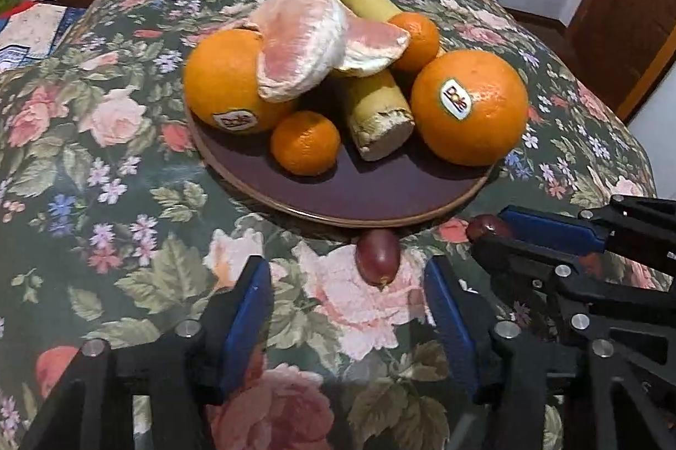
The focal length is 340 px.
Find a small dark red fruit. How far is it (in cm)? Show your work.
Location: (377, 250)
Opposite edges: (375, 286), (379, 228)
Size in pixels = √((379 − 375)² + (286 − 228)²) = 58 px
True size ≈ 2.5 cm
Distance = focal length × true size / size in pixels = 340 × 2.5 / 58 = 14.7 cm
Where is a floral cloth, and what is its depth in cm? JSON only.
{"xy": [82, 218], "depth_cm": 12.9}
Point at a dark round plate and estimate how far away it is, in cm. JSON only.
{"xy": [408, 188], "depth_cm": 17.7}
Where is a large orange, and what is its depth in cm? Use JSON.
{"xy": [466, 98], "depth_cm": 15.2}
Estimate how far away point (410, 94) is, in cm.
18.7
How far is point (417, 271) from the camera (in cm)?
14.8
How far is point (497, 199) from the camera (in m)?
0.182
